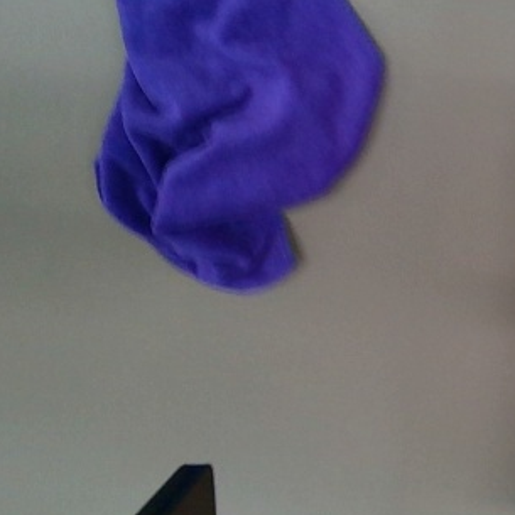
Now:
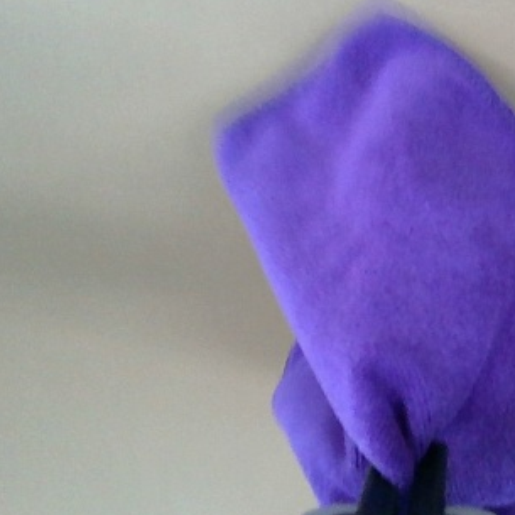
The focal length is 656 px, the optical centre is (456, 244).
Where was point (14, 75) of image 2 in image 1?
[17, 19]
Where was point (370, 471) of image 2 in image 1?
on the gripper
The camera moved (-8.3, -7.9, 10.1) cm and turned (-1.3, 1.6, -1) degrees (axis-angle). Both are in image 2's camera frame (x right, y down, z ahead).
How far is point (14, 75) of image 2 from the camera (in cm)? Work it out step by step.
Match in image 1: (17, 19)
Lens distortion: too large to triangulate
Depth by eye: about 30.2 cm
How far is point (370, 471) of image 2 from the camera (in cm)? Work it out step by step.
Match in image 1: it moves with the camera, so can't triangulate
Depth by eye: about 14.6 cm
